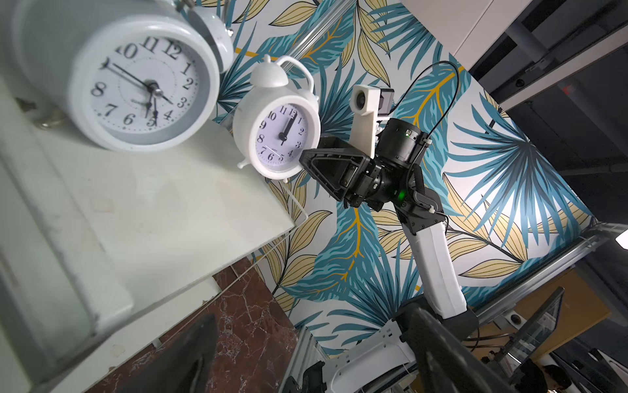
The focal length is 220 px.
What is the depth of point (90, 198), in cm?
11.1
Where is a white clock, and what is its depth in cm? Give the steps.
Pixel: (275, 118)
Edge pixels: (234, 115), (319, 119)
Apparent size = sqrt((319 - 234)^2 + (119 - 115)^2) = 85 px
Actual size ≈ 8.7 cm
Depth = focal length * actual size / apparent size = 220 * 8.7 / 85 = 22.5 cm
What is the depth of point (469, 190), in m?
0.698
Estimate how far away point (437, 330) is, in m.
0.078
